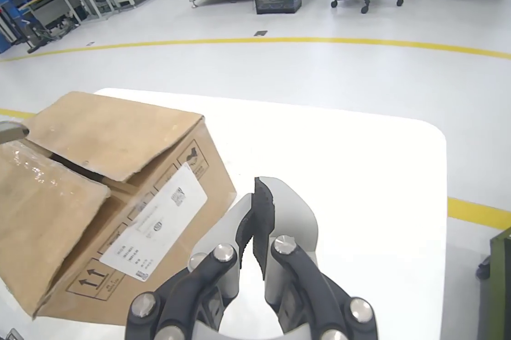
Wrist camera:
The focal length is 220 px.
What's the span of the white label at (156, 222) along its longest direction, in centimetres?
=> 13.0 centimeters
